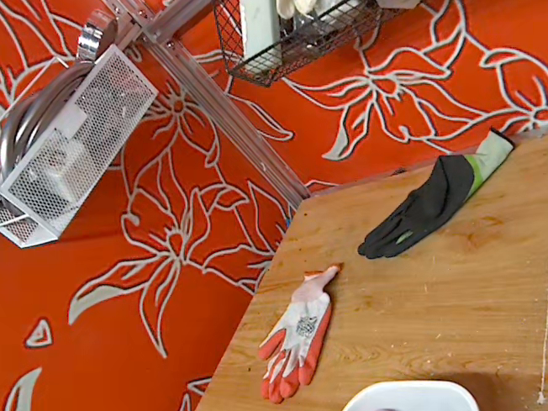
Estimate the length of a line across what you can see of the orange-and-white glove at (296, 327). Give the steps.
Physical span ~ 19.7 cm
Edge pixels: (274, 403), (313, 273)
Apparent span = sqrt((313 - 274)**2 + (403 - 273)**2) = 136 px
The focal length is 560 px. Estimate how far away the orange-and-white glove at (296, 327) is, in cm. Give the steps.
Distance from the camera = focal length * physical span / apparent span = 560 * 19.7 / 136 = 81.1 cm
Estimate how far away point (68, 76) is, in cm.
71.8
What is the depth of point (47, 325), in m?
0.813
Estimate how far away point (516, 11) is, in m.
0.679
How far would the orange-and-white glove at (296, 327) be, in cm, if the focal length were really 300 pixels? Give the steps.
Distance from the camera = focal length * physical span / apparent span = 300 * 19.7 / 136 = 43.5 cm
